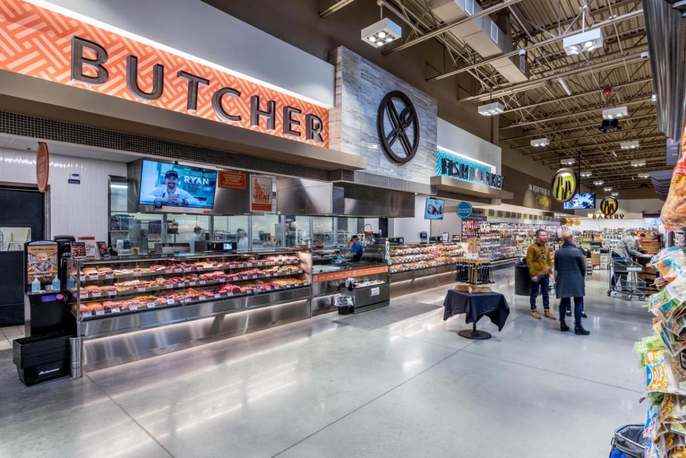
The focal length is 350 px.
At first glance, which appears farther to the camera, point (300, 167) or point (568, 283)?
point (300, 167)

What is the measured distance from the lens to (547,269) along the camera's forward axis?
7.05m

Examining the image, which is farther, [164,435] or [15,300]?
[15,300]

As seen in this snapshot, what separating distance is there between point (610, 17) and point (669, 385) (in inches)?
338

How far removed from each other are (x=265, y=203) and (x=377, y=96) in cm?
397

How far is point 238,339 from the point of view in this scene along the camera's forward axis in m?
5.55

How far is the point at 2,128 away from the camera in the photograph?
157 inches

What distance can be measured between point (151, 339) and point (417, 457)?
3832 millimetres

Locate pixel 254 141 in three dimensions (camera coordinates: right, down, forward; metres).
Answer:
(-1.41, -1.40, 5.62)

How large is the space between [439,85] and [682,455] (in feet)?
39.5

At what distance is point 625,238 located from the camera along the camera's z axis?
9.73 meters

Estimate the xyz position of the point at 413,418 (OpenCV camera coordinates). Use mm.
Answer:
(649, 1755, 3260)

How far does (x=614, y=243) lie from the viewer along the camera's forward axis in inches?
690

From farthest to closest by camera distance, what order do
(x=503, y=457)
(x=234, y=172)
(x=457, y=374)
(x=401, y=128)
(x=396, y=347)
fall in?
1. (x=401, y=128)
2. (x=234, y=172)
3. (x=396, y=347)
4. (x=457, y=374)
5. (x=503, y=457)

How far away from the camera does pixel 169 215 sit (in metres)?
8.73

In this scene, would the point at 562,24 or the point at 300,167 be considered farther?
the point at 562,24

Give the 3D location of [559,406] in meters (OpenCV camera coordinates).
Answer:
(2.15, 1.76, 3.49)

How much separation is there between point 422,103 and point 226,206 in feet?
21.6

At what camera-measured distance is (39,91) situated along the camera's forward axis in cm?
362

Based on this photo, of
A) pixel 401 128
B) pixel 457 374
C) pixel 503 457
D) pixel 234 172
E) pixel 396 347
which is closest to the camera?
pixel 503 457

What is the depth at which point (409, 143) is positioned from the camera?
31.1ft

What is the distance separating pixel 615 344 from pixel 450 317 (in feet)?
8.06

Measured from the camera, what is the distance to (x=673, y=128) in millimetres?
5297
